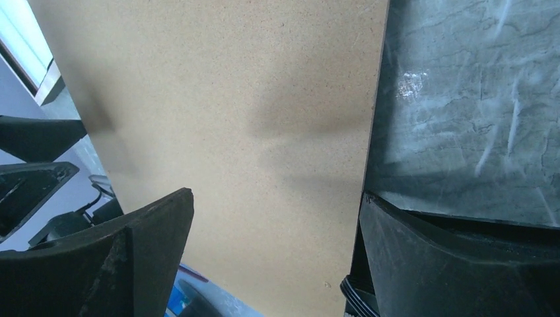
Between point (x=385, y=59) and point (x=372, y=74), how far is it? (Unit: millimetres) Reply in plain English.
The distance from point (x=372, y=74) to point (x=385, y=59) is 9 mm.
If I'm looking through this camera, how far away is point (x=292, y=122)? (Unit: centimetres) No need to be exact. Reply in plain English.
Relative to the camera, point (x=292, y=122) sits at a depth of 15 cm.
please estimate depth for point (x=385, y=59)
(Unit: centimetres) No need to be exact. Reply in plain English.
From where the picture was taken, point (x=385, y=59) is about 11 cm away.
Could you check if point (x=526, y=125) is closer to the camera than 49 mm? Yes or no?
No
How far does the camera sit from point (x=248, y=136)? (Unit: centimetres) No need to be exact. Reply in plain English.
The distance from the camera to point (x=248, y=136) is 17 cm.
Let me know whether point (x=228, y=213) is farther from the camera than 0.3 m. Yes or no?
No
